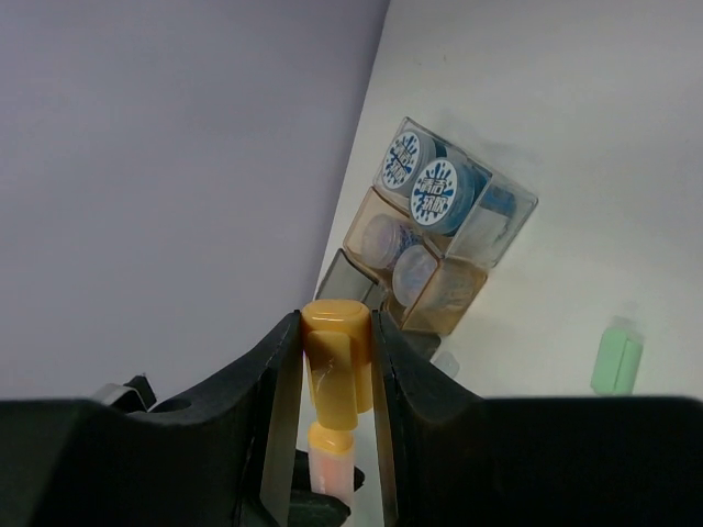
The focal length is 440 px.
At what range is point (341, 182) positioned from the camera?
707 millimetres

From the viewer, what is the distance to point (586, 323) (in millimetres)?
308

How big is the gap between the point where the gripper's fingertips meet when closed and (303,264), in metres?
0.56

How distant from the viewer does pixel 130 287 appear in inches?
23.32

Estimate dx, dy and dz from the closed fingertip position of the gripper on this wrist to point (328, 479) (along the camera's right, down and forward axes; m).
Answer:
(-0.007, 0.085, 0.062)

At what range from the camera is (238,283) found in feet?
2.17

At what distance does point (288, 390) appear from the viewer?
0.340 feet

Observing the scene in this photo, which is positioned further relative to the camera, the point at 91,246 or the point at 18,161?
the point at 91,246

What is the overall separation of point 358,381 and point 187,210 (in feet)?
1.75

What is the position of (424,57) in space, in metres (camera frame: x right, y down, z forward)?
(0.091, -0.269, 0.556)

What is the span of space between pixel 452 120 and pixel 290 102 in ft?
0.89

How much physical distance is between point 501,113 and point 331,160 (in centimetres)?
32.6

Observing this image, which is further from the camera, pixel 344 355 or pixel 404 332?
pixel 404 332

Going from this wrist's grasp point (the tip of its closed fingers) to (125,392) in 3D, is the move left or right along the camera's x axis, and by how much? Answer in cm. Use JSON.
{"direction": "left", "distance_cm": 13.5}

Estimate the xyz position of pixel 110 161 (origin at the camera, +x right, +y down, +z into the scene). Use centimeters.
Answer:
(-31.2, -13.4, 55.2)

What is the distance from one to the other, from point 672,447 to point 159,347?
677mm

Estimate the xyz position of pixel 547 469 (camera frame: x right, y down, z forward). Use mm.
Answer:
(14, 14, 30)

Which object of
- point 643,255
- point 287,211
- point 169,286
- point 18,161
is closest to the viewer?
point 643,255

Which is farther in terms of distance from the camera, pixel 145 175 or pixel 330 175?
pixel 330 175

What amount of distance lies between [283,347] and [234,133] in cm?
57.0

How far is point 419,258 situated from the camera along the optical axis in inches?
15.68

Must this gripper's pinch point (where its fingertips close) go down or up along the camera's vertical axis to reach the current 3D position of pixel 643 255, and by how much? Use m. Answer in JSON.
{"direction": "up", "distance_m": 0.027}

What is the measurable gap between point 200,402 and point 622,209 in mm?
319

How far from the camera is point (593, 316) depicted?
305mm

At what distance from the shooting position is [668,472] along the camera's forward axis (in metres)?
0.03

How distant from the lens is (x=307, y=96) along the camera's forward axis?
65.3 cm

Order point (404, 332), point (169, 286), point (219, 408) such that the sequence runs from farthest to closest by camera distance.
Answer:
point (169, 286) → point (404, 332) → point (219, 408)
